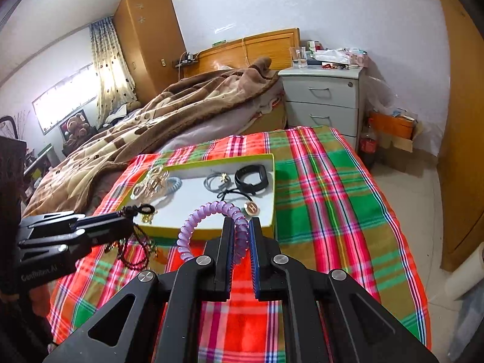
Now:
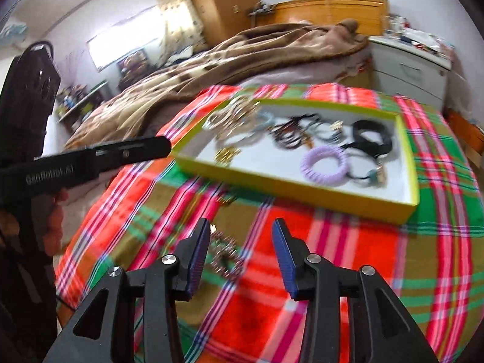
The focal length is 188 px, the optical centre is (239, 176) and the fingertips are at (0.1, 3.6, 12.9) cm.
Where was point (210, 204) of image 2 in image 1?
[141, 252]
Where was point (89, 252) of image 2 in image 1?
[68, 300]
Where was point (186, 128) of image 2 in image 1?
[122, 196]
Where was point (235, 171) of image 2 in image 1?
[155, 227]
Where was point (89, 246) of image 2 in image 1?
[67, 296]
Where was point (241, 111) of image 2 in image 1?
[154, 181]
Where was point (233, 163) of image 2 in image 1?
[153, 221]
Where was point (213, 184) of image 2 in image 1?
[142, 238]
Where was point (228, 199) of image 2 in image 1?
[151, 247]
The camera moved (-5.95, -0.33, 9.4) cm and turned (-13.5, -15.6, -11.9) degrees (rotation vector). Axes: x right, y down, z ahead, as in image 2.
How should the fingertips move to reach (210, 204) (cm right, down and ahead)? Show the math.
Same point in image 1: (141, 252)
Lens distortion: too large to triangulate
Depth by eye ≈ 19.8 cm
Right of the camera = (x - centre x) · depth / focal length = (210 - 239) · 19.8 / 188 = -3.1 cm
Down from the camera = (y - centre y) · depth / focal length = (204 - 176) · 19.8 / 188 = 2.9 cm
From the fingertips = (right, down, depth) - fingertips = (-3.1, 2.9, 19.8) - (0.1, 3.6, 12.9) = (-3.2, -0.7, 6.9) cm
Between the fingers? no
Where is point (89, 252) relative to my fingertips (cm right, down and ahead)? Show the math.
Same point in image 1: (68, 300)
Lens distortion: too large to triangulate
Depth by eye ≈ 18.2 cm
Right of the camera ≈ -20.8 cm
Down from the camera ≈ 10.6 cm
From the fingertips = (right, down, depth) - fingertips = (-20.8, 10.6, 18.2) - (0.1, 3.6, 12.9) = (-20.9, 7.0, 5.3) cm
Between the fingers? no
